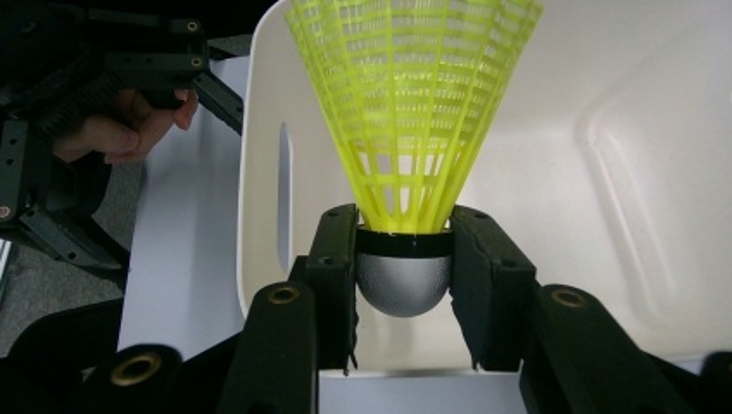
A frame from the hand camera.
What depth would a depth sensor at the camera report for the spot at column 208, row 221, in centimeters? Number only.
=> 30.6
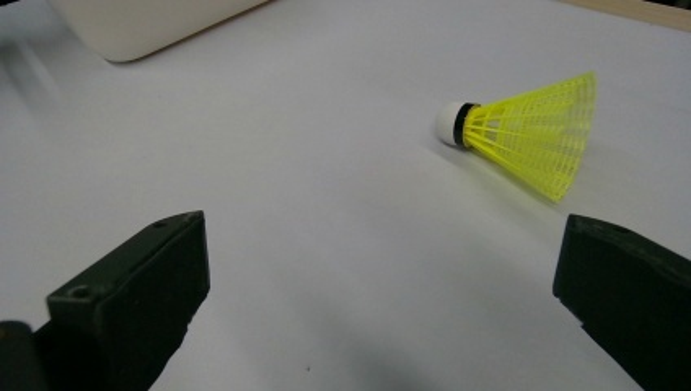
What depth would a depth sensor at the camera report for the spot at column 263, row 334, in centimeters? Number only.
=> 16.0
